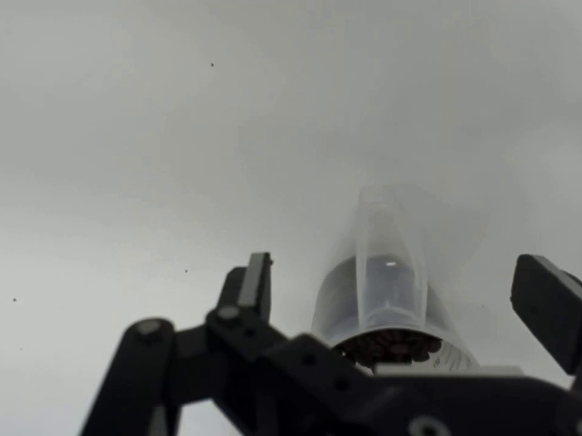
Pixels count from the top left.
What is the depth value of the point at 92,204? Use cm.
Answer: Around 26 centimeters.
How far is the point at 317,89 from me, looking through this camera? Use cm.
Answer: Approximately 23 centimeters.
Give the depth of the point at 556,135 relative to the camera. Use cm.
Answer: Around 23 centimeters.
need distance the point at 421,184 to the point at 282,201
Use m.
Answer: It's about 0.08 meters.
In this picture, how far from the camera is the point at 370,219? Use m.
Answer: 0.25 meters.
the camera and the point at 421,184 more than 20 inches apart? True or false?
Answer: False
